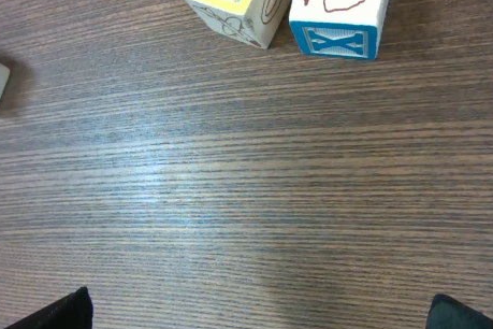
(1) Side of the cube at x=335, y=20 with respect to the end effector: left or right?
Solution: right
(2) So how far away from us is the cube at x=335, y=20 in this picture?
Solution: 11.3 centimetres
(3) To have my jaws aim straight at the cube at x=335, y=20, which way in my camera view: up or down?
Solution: up
